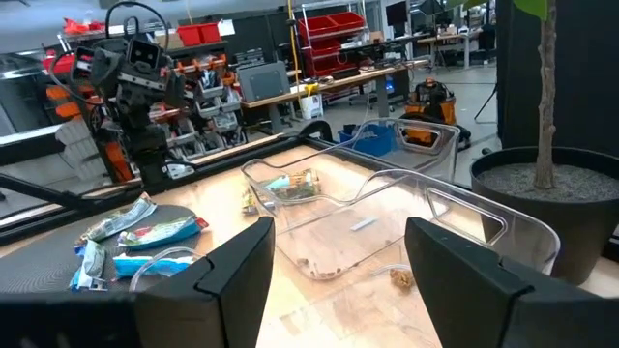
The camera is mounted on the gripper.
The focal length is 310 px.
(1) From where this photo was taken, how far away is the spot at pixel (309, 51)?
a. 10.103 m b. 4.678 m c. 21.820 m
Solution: b
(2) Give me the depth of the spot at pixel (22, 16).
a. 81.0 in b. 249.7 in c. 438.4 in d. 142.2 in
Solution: d
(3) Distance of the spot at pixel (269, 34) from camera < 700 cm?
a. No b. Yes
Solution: b
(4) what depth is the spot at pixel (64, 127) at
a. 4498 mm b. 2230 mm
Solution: b
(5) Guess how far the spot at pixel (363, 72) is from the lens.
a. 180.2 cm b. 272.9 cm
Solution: b
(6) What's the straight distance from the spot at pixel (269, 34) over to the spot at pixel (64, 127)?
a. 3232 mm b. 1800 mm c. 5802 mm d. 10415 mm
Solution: a
